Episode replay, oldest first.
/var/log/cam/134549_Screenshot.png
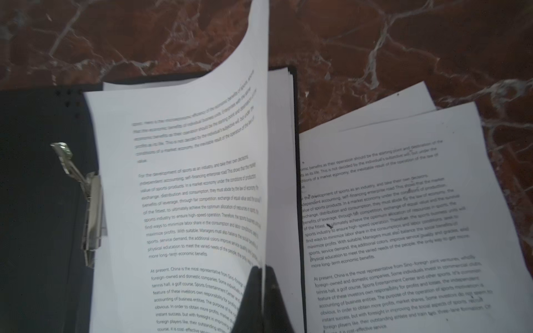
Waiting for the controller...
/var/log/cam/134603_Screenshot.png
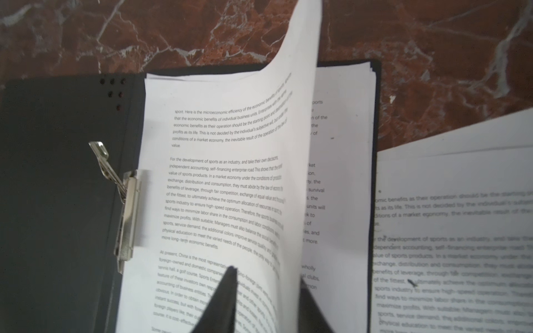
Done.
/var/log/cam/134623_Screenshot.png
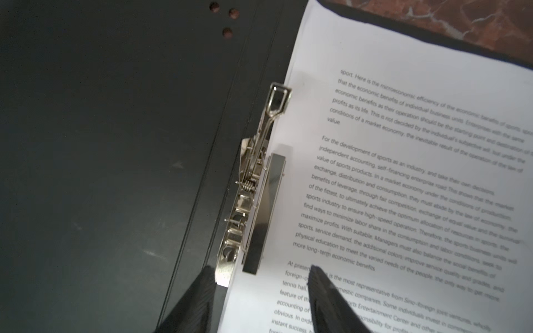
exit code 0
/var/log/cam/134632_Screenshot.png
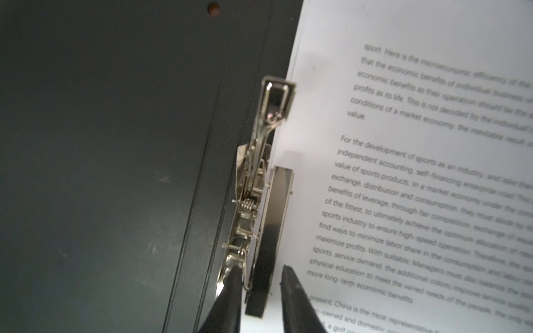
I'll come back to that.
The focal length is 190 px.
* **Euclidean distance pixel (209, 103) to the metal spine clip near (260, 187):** 5.5 cm
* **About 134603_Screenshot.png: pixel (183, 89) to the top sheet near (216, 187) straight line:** 10.2 cm
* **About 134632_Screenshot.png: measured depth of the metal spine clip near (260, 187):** 9.7 cm
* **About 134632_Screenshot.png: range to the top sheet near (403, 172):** 9.8 cm
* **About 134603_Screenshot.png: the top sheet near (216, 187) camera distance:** 17.6 cm
